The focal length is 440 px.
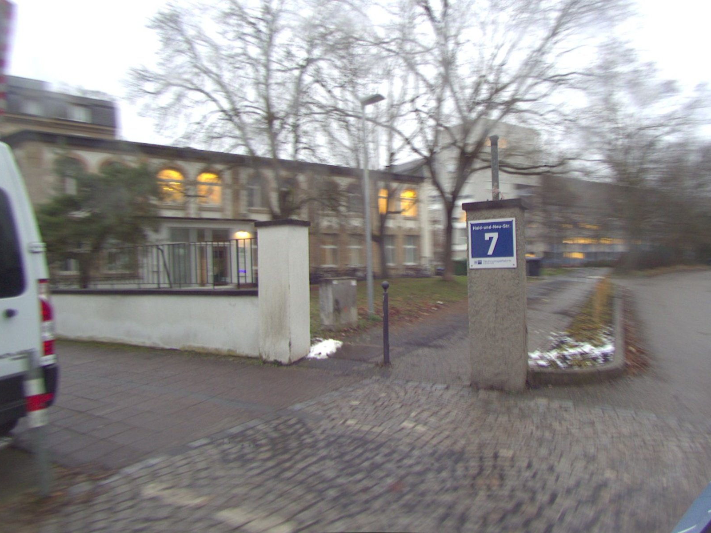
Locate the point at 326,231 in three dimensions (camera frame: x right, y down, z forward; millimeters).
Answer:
(-1962, -2315, 30218)

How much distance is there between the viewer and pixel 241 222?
25.1 meters

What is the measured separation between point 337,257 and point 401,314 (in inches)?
832

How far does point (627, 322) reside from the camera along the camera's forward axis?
7858 mm

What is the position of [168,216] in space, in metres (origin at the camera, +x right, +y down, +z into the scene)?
(-9.55, -2.48, 22.90)

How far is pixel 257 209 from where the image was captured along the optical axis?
27.7m

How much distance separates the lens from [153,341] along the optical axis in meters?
7.67

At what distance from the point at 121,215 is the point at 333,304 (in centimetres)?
1298

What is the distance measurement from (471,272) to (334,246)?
2625cm

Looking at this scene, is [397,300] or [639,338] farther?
[397,300]

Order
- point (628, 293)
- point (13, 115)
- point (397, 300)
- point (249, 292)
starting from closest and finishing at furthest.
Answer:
point (13, 115) < point (249, 292) < point (397, 300) < point (628, 293)

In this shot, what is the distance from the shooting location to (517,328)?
781 cm

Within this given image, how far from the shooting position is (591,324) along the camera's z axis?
7.77 meters

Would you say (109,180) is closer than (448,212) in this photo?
Yes

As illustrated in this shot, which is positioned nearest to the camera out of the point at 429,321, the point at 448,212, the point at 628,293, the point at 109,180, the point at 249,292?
the point at 249,292

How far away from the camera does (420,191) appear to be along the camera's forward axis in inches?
1360

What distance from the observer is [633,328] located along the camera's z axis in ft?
24.6

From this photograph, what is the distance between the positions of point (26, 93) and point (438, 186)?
16.9 metres

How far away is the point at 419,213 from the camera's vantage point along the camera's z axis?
3447 cm

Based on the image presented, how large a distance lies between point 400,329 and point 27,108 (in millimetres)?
6489

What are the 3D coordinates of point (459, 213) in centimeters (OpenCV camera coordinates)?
(1485, -726, 6232)

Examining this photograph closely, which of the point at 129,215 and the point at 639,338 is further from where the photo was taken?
the point at 129,215

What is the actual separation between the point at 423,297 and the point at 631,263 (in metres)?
20.6
